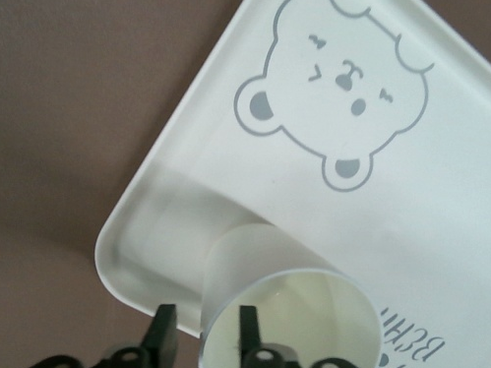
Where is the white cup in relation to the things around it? The white cup is on the white tray, near its corner.
Say the depth of the tray located at [464, 213]. Round it. The depth is 0.24 meters.
Left or right of the claw is the tray located at [464, 213]? Right!
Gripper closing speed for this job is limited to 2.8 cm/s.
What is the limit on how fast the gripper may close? 2.8 cm/s
What is the vertical displacement of the tray located at [464, 213] from the gripper axis in the gripper's own frame? Round it. You need 0.05 meters up.
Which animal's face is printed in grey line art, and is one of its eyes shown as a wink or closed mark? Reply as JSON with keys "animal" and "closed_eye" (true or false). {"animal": "bear", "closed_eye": true}
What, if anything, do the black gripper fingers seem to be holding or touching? One finger reaches over the open mouth of the white cup, but it isn't clear whether the gripper is actually holding it.
